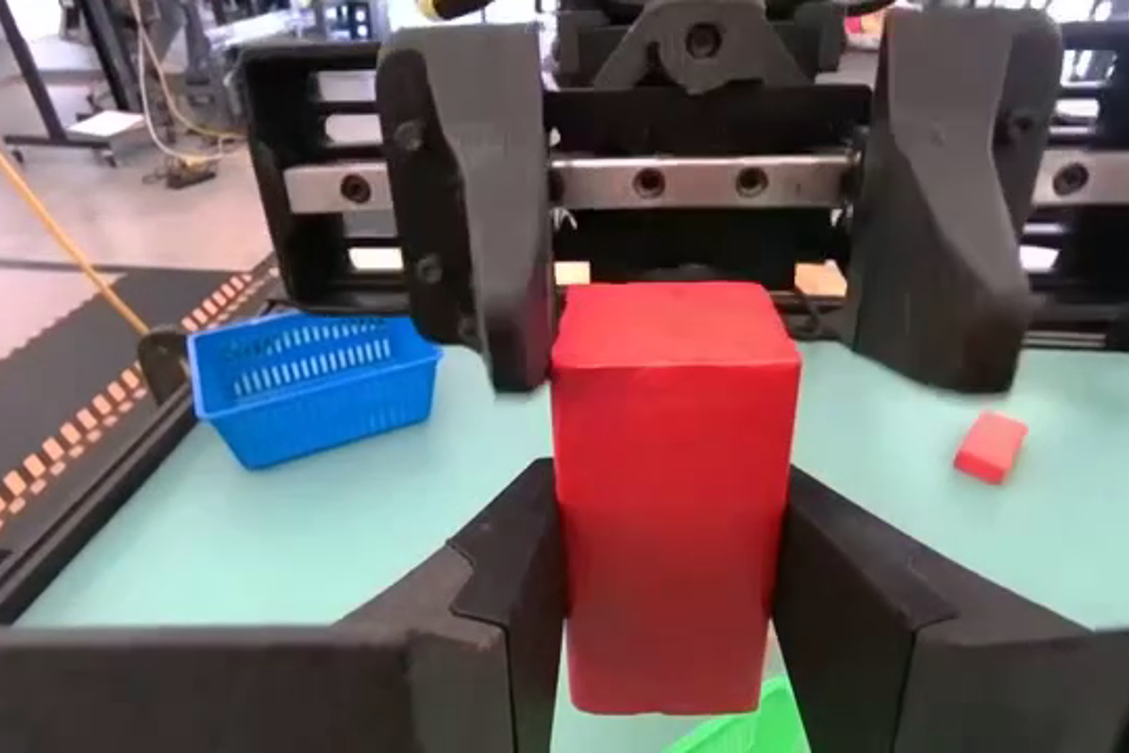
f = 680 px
Query: Edge to edge, how wide is the red block @ (674, 356), in millimeters?
Result: Somewhere near 29 mm.
Query: how long is the red block @ (674, 356)
Answer in millimeters.
Result: Estimated 65 mm.
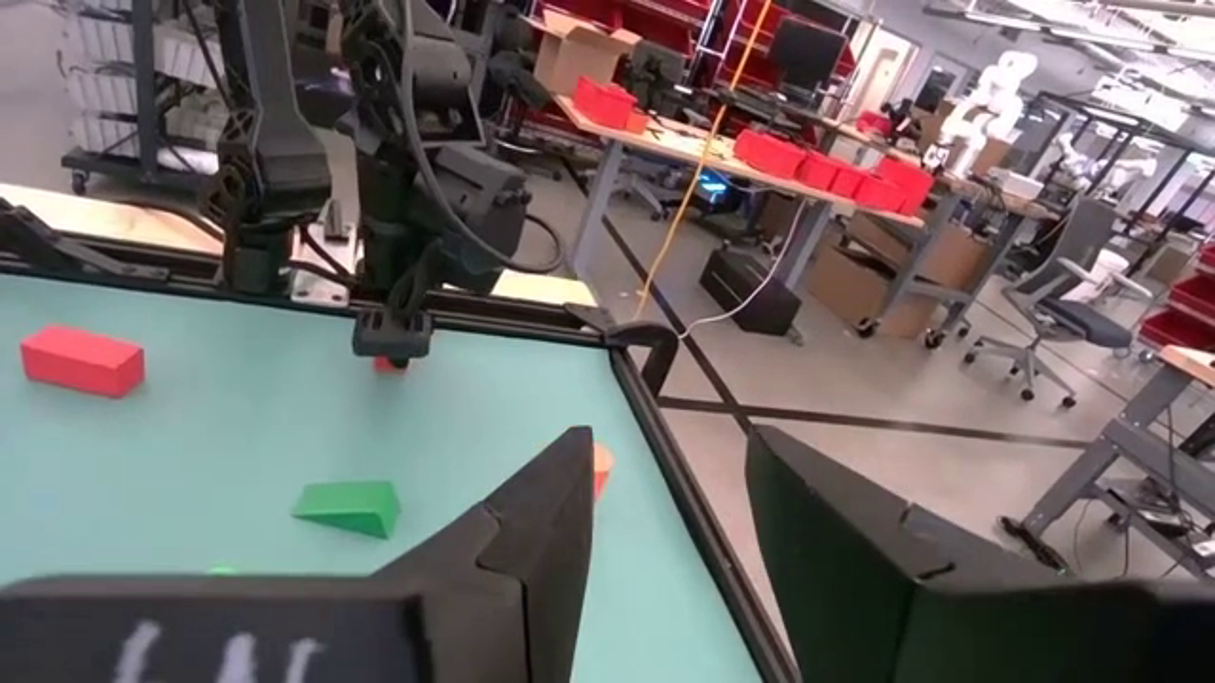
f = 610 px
Query: Edge to edge, how wide is the small green block @ (352, 505), in millimeters?
Result: Somewhere near 30 mm.
Query: how long is the small green block @ (352, 505)
Answer in millimeters.
Result: Estimated 64 mm.
